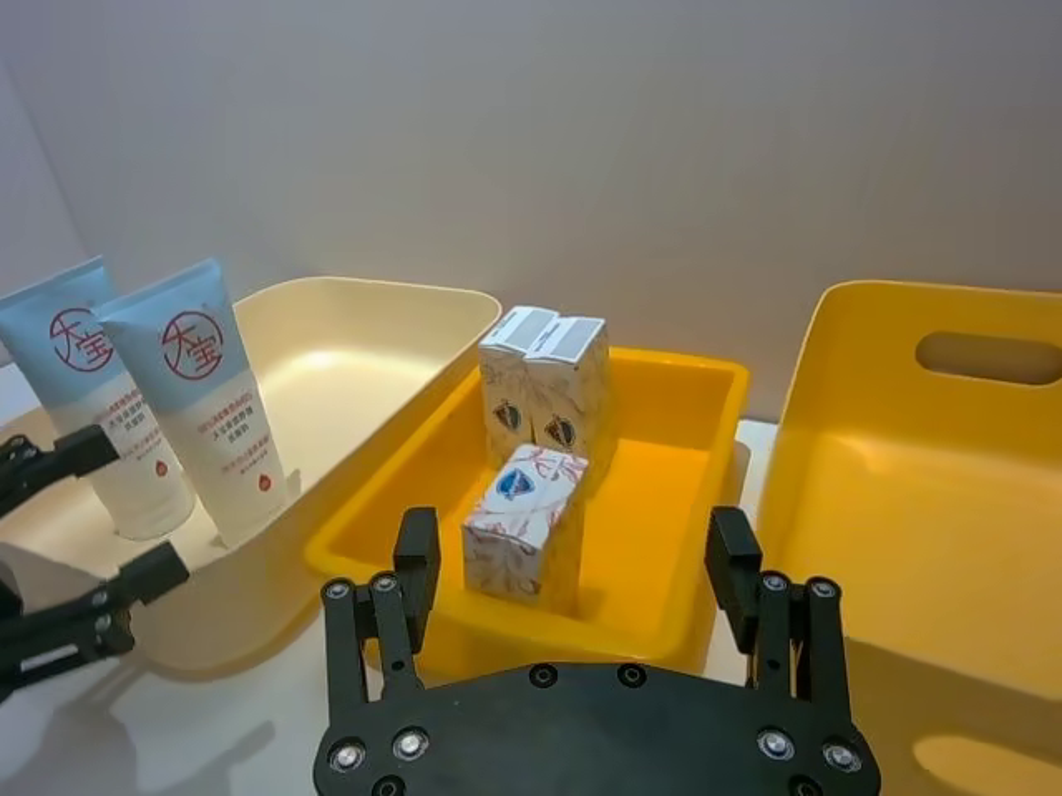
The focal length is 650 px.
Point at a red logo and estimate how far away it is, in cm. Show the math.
Location: (193, 340)
Edge pixels: (169, 322), (215, 368)
Apparent size = √((215 − 169)² + (368 − 322)²) = 65 px
Actual size ≈ 3.5 cm
Distance from the camera = focal length × actual size / apparent size = 650 × 3.5 / 65 = 35.0 cm
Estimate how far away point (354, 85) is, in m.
0.505
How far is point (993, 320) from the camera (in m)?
0.392
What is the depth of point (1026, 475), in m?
0.413
